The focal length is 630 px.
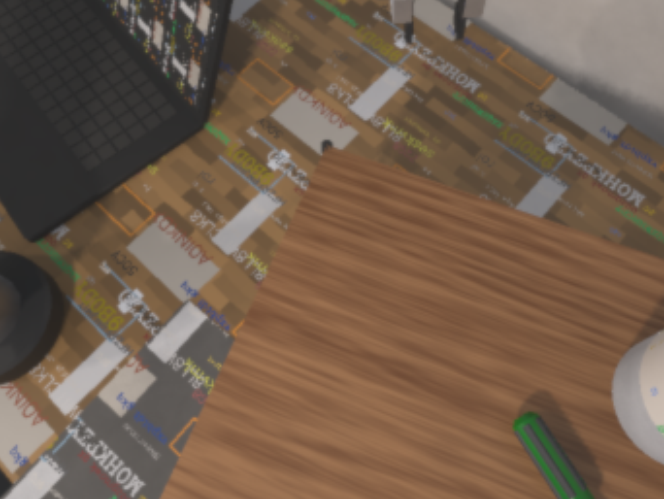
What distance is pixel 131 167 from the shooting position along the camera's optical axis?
0.653 metres

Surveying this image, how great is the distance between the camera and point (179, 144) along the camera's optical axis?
26.41 inches

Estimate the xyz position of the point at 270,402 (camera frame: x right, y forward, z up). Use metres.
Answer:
(-0.036, 0.376, -0.091)

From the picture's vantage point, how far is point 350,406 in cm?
37.3

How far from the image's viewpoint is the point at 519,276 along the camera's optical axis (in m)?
0.396

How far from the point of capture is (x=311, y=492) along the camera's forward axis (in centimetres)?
35.7

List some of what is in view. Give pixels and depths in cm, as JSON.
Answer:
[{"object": "laptop", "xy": [86, 59], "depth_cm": 70.5}, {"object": "screwdriver", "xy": [565, 482], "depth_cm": 33.7}]

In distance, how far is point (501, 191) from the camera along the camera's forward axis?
0.638 meters

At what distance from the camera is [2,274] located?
23.32 inches

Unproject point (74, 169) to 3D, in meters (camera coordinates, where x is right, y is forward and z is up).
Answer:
(-0.267, 0.655, 0.083)

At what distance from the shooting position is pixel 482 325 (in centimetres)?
38.7

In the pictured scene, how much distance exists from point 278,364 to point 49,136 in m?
0.437
